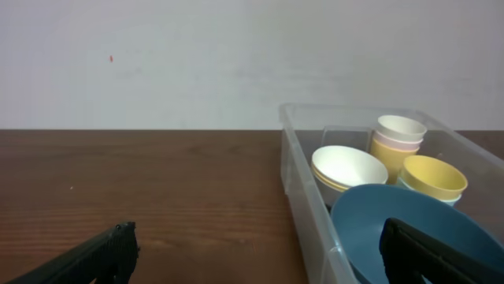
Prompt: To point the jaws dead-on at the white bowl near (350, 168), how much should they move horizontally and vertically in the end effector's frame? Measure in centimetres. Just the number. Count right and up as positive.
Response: (+16, -16)

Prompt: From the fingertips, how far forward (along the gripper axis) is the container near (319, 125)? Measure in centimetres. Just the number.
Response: 37

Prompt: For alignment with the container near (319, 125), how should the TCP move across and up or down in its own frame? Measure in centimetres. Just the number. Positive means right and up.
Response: (+12, -11)

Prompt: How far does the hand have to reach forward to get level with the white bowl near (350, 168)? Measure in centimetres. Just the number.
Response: 30

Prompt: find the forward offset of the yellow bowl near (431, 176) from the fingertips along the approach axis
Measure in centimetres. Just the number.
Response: 22

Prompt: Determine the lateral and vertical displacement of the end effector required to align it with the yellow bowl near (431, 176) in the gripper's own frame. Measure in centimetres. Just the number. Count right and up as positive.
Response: (+24, -12)

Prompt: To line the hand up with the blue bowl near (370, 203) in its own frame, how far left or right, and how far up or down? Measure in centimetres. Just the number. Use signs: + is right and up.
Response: (+15, -14)

